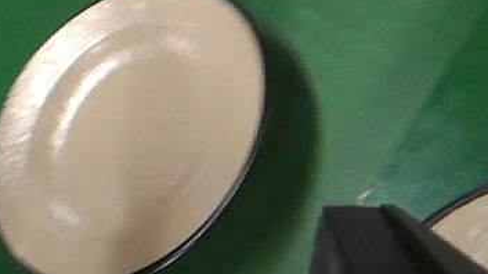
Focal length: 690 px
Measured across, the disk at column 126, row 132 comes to 21.2 centimeters.
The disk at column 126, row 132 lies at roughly 46.1 centimeters from the camera.
